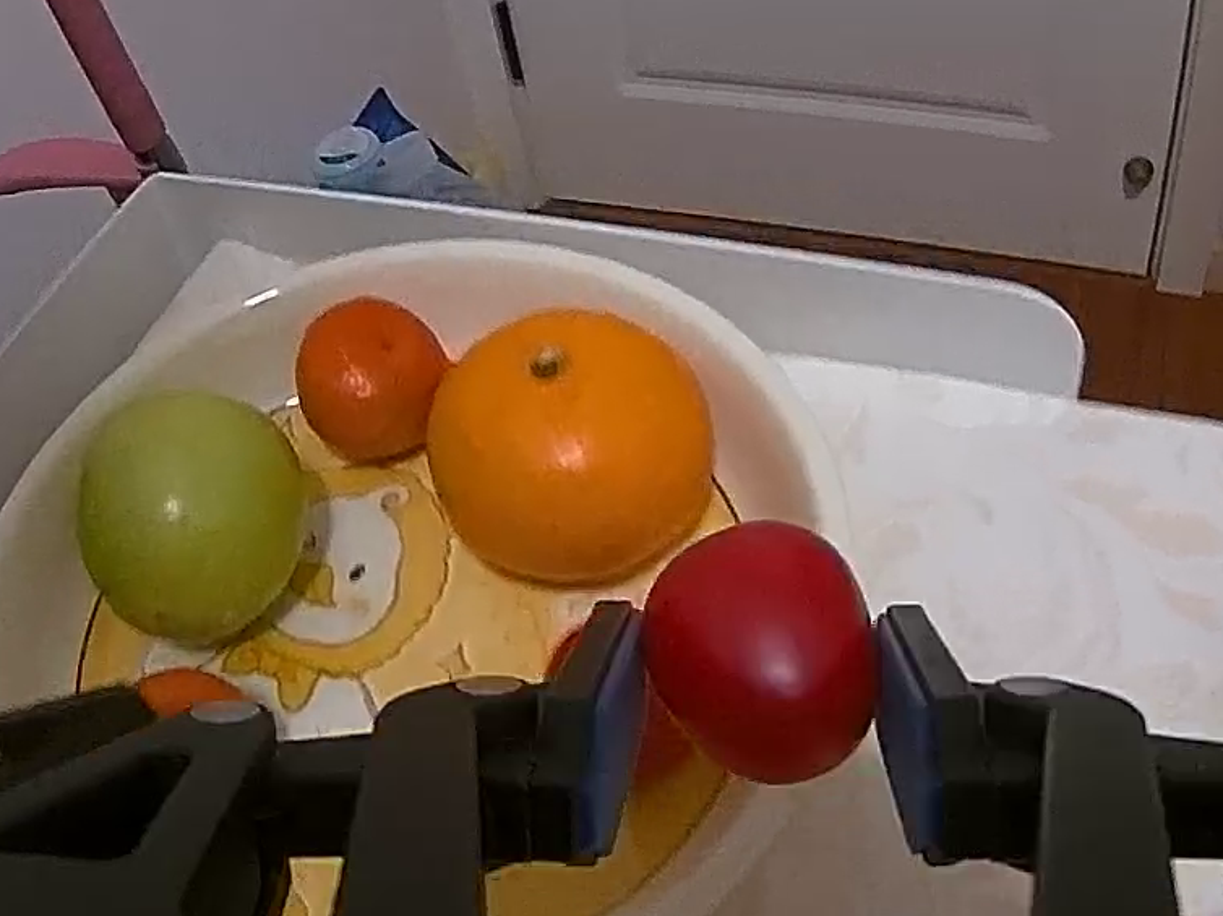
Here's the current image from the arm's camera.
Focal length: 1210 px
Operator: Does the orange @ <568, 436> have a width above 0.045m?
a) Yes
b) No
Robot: a)
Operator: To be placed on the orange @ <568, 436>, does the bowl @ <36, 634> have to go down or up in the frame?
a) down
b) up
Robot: b)
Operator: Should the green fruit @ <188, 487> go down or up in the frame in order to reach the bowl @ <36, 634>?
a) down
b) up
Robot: a)
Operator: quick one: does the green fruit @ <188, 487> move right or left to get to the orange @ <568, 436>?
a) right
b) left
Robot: a)
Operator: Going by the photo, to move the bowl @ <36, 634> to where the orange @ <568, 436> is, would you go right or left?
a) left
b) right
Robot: b)
